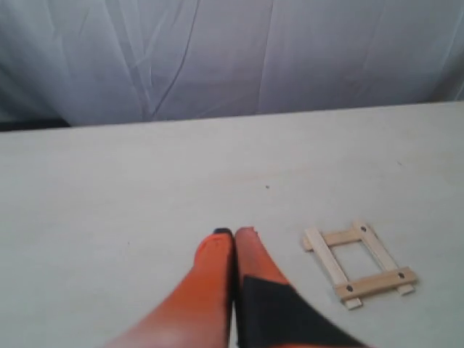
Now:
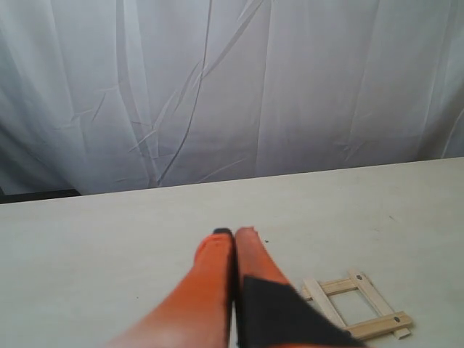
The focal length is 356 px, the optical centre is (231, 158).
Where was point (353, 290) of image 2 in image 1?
[357, 242]
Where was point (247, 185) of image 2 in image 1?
[248, 123]
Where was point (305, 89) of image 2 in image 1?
[320, 14]
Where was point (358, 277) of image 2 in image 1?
[362, 228]
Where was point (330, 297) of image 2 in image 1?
[332, 249]
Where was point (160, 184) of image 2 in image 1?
[154, 117]
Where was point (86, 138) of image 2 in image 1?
[69, 61]
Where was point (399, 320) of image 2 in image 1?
[403, 276]
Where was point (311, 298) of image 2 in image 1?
[311, 250]
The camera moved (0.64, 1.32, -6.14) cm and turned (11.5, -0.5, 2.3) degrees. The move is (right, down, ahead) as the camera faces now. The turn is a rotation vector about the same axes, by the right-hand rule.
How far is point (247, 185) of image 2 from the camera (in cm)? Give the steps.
Match in image 1: (248, 123)
Lens distortion: small
With the camera's turn undone = (248, 123) rotated by (-11.5, 0.5, -2.3) degrees = (251, 194)
Parallax in y = 194 - 185 = 9 px, too small to triangulate
Estimated depth ≈ 75.4 cm
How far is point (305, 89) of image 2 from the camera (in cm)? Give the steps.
Match in image 1: (320, 14)
Lens distortion: small
With the camera's turn undone = (320, 14) rotated by (-11.5, 0.5, -2.3) degrees = (314, 88)
Parallax in x = 314 - 305 = 9 px, too small to triangulate
Estimated depth ≈ 84.0 cm
